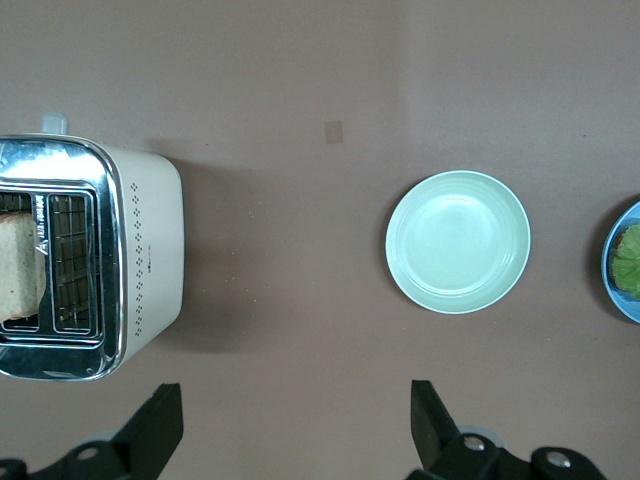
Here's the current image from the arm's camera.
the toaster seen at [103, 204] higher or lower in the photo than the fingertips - Higher
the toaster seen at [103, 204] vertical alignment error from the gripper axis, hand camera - Up 8.2 centimetres
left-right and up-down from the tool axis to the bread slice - Left 28.8 centimetres; up 2.7 centimetres
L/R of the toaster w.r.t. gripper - Left
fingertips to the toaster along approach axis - 21.2 centimetres
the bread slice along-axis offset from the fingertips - 21.8 centimetres
